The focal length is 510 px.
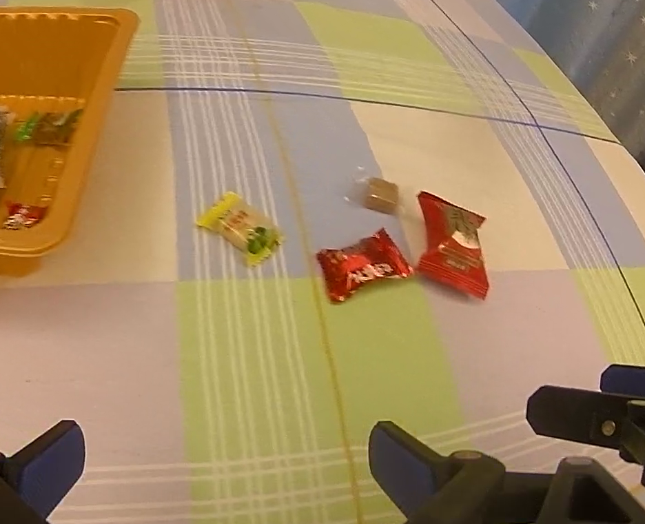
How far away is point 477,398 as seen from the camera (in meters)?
0.278

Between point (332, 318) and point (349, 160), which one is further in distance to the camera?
point (349, 160)

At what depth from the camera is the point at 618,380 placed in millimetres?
215

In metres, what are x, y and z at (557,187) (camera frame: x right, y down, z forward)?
(0.221, -0.071, 0.439)

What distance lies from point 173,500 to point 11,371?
99 millimetres

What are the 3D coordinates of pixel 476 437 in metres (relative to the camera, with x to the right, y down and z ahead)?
(0.088, 0.094, 0.263)

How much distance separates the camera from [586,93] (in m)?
1.213

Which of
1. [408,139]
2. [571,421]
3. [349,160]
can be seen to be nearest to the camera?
[571,421]

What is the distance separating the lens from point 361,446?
0.791 ft

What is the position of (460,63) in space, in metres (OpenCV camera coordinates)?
(0.158, -0.216, 0.522)

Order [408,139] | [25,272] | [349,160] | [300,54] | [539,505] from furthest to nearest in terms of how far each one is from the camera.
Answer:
[300,54] > [408,139] > [349,160] > [25,272] > [539,505]

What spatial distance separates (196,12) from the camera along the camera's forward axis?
44.1cm

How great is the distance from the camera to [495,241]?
1.189ft

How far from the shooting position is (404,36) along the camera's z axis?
0.524 metres

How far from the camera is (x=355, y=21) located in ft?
1.680

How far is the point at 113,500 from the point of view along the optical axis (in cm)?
19.0

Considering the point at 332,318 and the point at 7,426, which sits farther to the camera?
the point at 332,318

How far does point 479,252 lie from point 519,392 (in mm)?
89

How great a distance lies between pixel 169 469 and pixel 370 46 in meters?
0.431

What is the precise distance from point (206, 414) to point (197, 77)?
268 millimetres

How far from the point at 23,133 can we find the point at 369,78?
0.294m

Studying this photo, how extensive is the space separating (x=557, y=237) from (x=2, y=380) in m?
0.400

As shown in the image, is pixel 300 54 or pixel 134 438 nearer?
pixel 134 438
